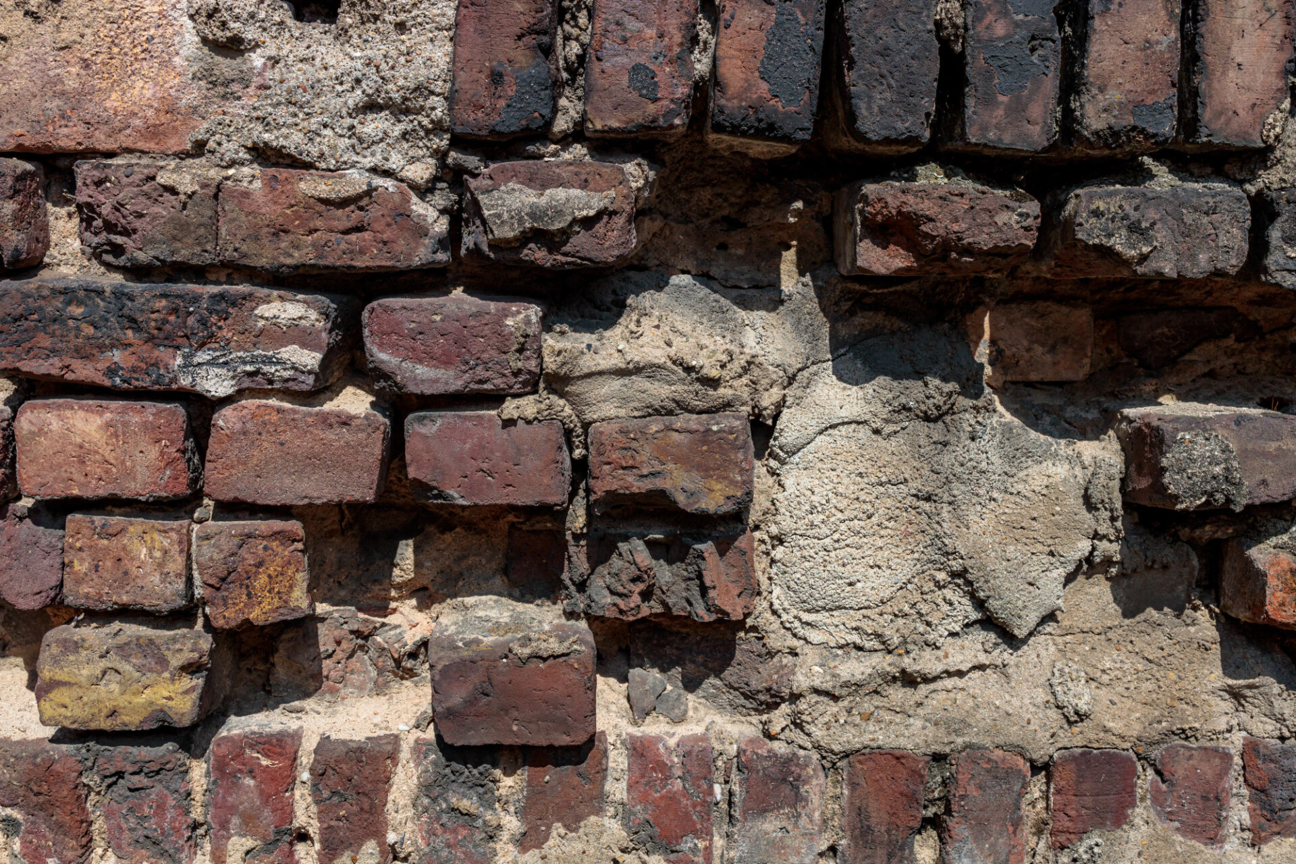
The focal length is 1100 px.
Q: Work out how far the weathered brick at column 328, row 223 is from the red brick at column 932, row 229. Use millimetres.
A: 348 mm
Q: The weathered brick at column 328, row 223 — depth? Use millimetres.
A: 631 mm
